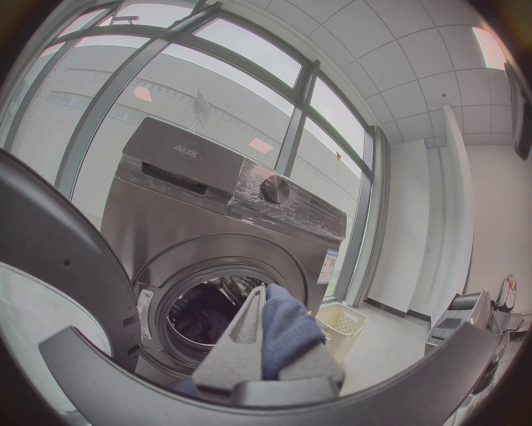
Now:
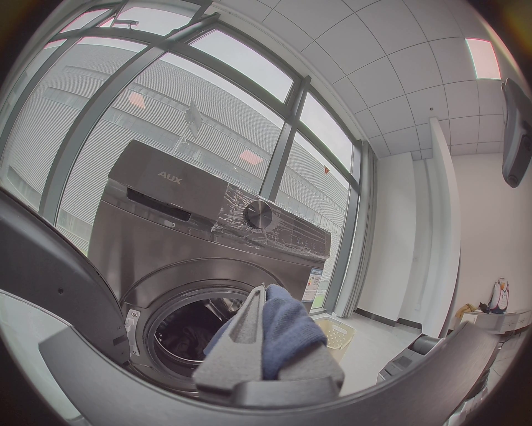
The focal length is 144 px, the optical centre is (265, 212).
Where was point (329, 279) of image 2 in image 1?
[341, 268]
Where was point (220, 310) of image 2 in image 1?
[233, 294]
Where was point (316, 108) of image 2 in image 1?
[326, 94]
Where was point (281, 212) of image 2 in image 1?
[297, 188]
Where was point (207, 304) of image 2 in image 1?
[220, 287]
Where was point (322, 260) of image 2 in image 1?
[338, 241]
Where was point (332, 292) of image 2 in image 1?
[343, 281]
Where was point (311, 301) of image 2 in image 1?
[326, 284]
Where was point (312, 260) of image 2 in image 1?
[328, 240]
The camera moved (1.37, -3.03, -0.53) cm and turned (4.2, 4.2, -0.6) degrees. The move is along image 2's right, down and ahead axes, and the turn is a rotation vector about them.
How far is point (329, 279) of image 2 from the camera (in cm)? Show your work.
In image 1: (341, 268)
Lens distortion: too large to triangulate
Depth by eye ~ 184.6 cm
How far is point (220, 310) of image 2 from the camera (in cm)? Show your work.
In image 1: (233, 294)
Lens distortion: too large to triangulate
Depth by eye ~ 54.2 cm
